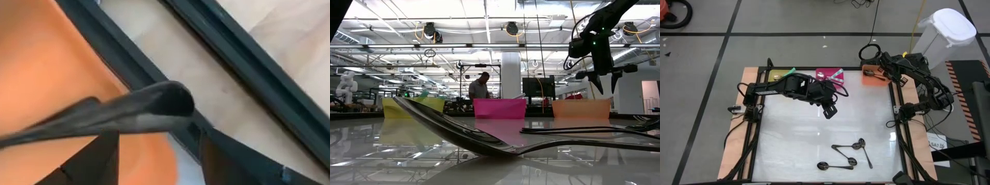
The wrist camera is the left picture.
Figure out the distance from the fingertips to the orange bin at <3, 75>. Approx. 13.3 centimeters.
